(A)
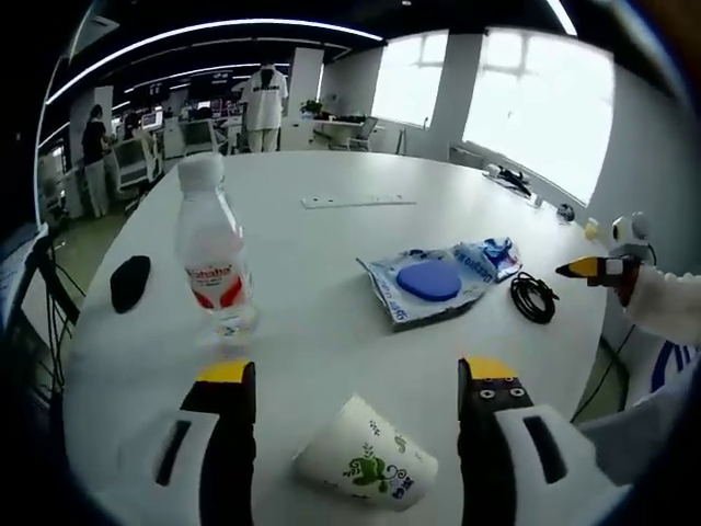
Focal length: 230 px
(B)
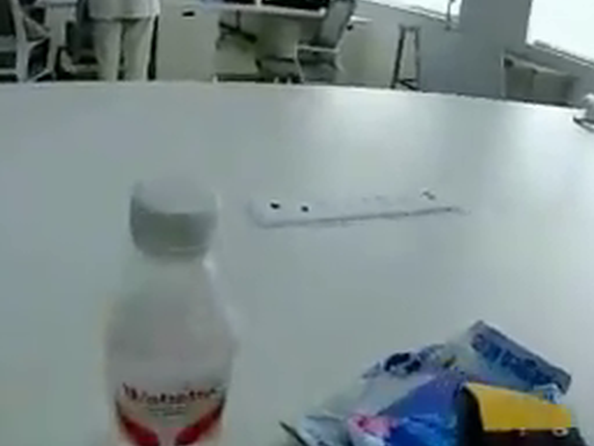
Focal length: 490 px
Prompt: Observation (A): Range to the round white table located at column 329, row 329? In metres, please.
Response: 0.240

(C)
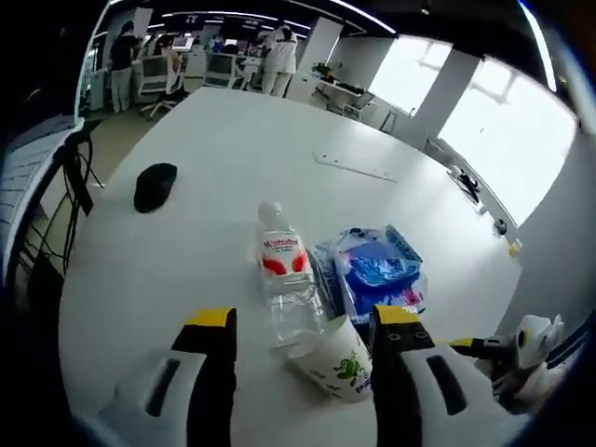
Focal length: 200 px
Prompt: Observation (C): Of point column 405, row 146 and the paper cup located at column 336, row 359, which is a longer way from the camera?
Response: point column 405, row 146

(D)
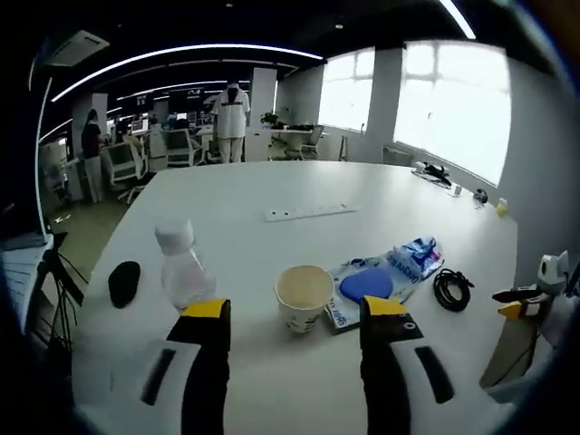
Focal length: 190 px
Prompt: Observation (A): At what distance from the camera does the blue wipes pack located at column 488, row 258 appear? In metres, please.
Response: 0.371

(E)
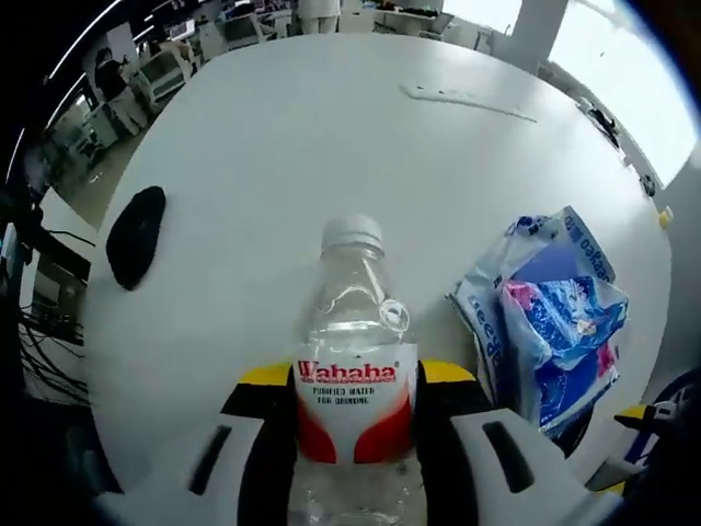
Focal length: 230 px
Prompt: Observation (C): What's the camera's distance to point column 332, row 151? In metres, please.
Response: 0.549

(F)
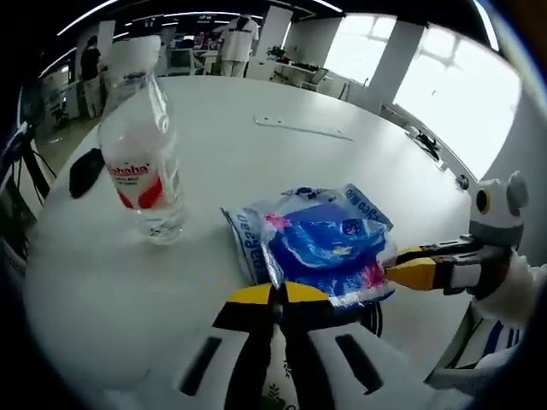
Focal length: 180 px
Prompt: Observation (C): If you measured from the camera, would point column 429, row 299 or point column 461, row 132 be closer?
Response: point column 429, row 299

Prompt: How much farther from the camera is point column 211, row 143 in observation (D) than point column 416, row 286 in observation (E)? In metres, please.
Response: 2.347

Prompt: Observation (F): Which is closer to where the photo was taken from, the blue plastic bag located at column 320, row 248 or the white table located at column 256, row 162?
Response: blue plastic bag

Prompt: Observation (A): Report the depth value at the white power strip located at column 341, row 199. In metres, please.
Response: 0.518

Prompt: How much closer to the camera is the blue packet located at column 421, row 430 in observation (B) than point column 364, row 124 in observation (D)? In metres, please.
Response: 2.800

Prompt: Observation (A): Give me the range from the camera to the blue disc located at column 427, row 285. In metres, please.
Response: 0.302

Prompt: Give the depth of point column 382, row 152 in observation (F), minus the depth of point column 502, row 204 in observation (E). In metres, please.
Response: 0.326

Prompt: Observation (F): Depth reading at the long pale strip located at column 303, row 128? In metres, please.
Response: 0.428

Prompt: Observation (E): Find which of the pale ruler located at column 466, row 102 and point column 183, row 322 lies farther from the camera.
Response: pale ruler located at column 466, row 102

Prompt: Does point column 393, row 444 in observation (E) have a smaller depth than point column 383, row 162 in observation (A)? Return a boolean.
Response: True

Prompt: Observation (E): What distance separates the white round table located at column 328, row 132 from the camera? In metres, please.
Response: 0.208

